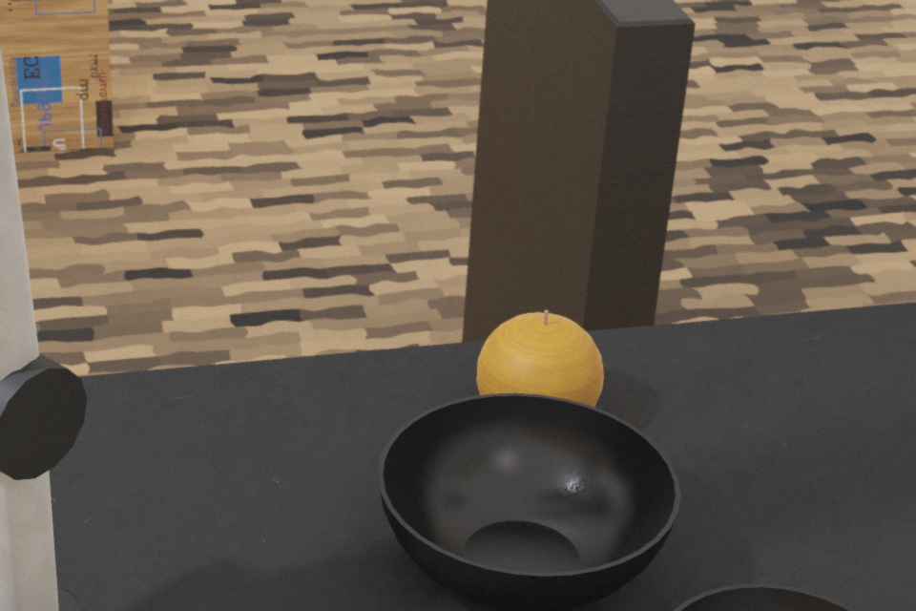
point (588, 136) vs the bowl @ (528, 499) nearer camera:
the bowl @ (528, 499)
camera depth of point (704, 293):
109.6 in
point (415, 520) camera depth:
41.8 in
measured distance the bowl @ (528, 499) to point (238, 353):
58.9 in
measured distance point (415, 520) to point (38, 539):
9.8 in
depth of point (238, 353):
100.7 in
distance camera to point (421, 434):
42.7 in
